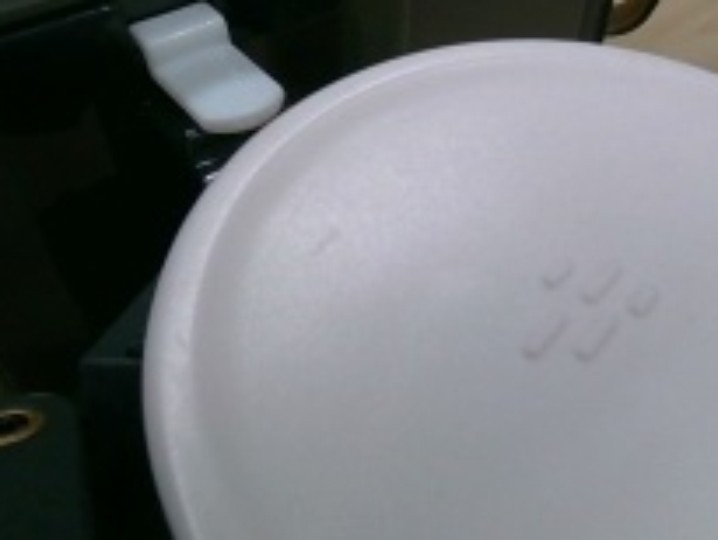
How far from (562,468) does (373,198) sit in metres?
0.032

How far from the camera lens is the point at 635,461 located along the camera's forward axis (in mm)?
60

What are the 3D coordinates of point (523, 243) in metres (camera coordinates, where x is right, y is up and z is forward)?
(0.016, 0.003, 0.073)

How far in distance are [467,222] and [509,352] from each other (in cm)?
1.5

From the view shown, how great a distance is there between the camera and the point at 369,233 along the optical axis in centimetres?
7.4

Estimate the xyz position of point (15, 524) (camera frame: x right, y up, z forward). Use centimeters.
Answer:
(-2.6, -1.9, 6.2)

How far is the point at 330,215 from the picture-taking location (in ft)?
0.249

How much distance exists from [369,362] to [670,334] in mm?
27

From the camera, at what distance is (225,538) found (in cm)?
5.9

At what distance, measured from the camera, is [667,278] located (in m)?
0.070

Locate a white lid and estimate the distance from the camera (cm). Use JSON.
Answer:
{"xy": [597, 355], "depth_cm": 6.6}

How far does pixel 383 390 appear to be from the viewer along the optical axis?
0.214 feet

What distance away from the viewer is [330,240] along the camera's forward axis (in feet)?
0.244

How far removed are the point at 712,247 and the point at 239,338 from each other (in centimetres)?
4.6

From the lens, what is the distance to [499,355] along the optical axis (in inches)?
2.62
